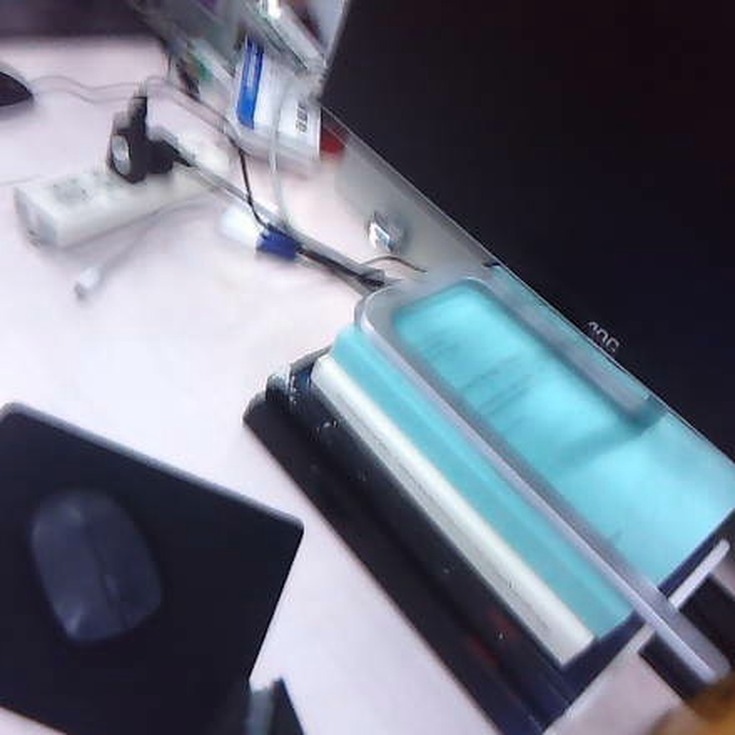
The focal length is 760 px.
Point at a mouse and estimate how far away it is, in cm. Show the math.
Location: (92, 563)
Endpoints: (61, 493), (123, 632)
Span in pixels = √((123 − 61)² + (632 − 493)²) = 152 px
True span ≈ 9.3 cm
Depth = focal length × true span / span in pixels = 760 × 9.3 / 152 = 46.5 cm
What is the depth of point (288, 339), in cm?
65.2
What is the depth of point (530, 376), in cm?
54.3
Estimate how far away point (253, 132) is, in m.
0.785
